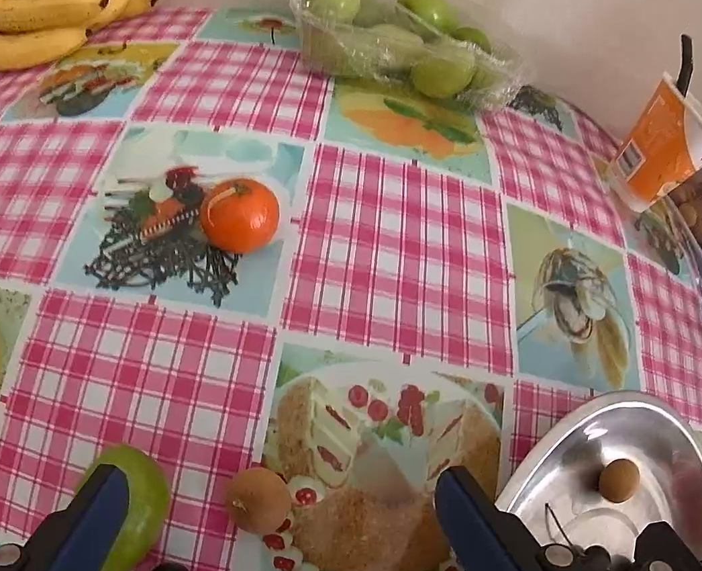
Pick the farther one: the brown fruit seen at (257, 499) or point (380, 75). point (380, 75)
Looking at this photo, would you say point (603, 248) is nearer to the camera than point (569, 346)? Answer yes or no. no
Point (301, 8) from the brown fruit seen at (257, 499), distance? about 291 mm
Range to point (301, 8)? about 239 mm
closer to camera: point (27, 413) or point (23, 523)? point (23, 523)
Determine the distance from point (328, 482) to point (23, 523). about 141 mm
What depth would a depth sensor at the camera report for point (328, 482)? about 158 mm
